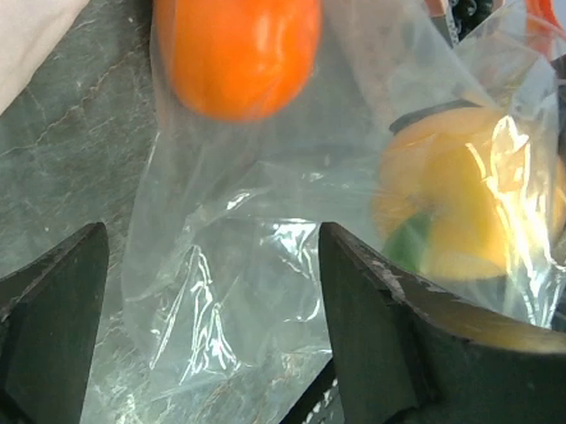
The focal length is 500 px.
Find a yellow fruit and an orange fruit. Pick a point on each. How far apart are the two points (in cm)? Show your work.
Yellow fruit: at (479, 238), depth ≈ 19.4 cm
Orange fruit: at (238, 3), depth ≈ 18.9 cm
Gap in the image plane ≈ 13.1 cm
Depth gap = 19.4 − 18.9 = 0.5 cm
Distance = √(gap in the image plane² + depth gap²) = √(13.1² + 0.5²) = 13.1 cm
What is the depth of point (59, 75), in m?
0.181
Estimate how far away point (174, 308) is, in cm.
23.5
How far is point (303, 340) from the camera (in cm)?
34.0
